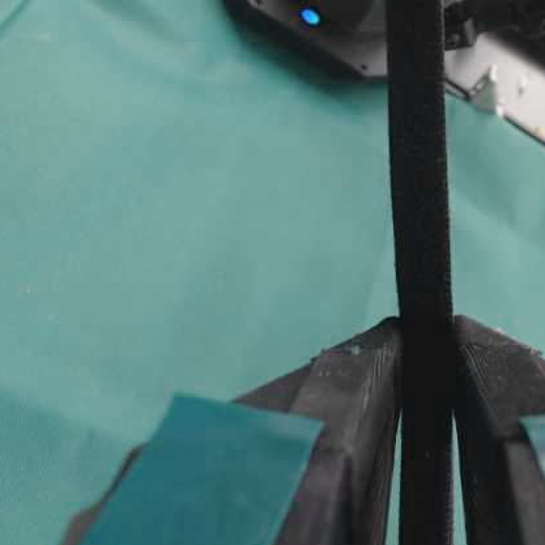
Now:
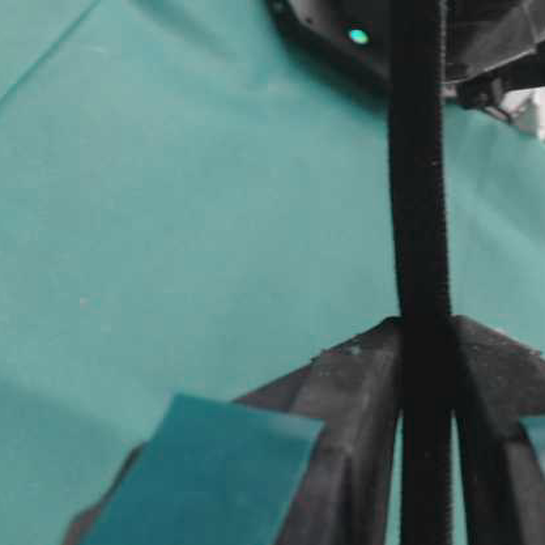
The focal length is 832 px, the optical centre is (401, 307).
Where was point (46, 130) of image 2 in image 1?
out of view
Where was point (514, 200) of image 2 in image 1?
[474, 179]
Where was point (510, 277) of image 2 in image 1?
[470, 257]
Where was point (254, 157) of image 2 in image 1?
[205, 143]
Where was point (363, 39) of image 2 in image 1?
[314, 18]
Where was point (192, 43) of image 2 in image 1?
[139, 27]
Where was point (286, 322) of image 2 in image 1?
[242, 310]
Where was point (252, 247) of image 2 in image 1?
[205, 235]
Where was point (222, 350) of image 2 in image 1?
[176, 341]
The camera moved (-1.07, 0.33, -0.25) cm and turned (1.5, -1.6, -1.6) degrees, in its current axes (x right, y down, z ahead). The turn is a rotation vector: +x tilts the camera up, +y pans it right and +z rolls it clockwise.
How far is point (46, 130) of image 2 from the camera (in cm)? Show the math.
Match in image 1: out of view, so can't triangulate
Depth by eye: about 42.5 cm
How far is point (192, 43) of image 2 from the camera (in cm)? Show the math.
Match in image 1: (139, 27)
Lens distortion: small
With the camera's turn undone = (139, 27) rotated by (-1.5, 1.6, 1.6) degrees = (174, 46)
Shift in x = 174 - 192 = -18 px
Pixels from centre = 174 - 401 = -227 px
Depth = (focal length * move right - pixels from centre * move ahead) / shift = (832 * (-1.07) - (-227) * (-0.25)) / (-18) = (-890.24 - 56.75) / (-18) = -946.99 / (-18) = 52.6 cm
